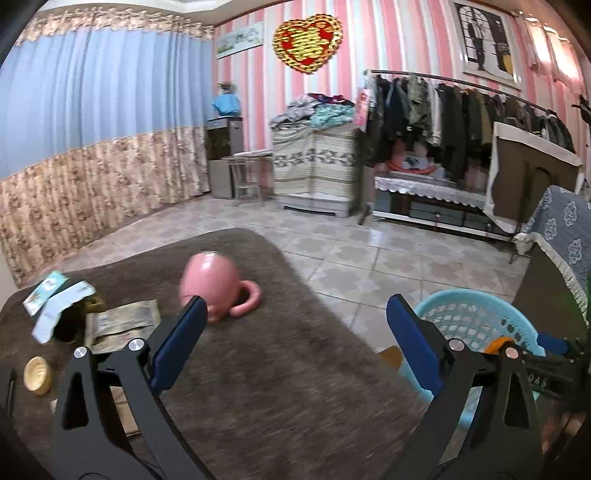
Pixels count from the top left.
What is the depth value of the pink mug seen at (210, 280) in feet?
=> Somewhere near 0.8 feet.
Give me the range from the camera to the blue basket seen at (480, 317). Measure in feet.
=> The blue basket seen at (480, 317) sits about 0.9 feet away.
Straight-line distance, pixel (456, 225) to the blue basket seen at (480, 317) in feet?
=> It comes to 5.6 feet.
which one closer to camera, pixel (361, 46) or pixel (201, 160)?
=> The nearer one is pixel (361, 46).
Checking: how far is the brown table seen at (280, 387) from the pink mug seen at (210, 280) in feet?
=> Roughly 0.5 feet.
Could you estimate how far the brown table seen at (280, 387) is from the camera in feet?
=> I'd estimate 0.6 feet.
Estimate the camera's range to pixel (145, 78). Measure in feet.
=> Close to 5.3 feet.
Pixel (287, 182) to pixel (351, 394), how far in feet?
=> Estimated: 6.7 feet.
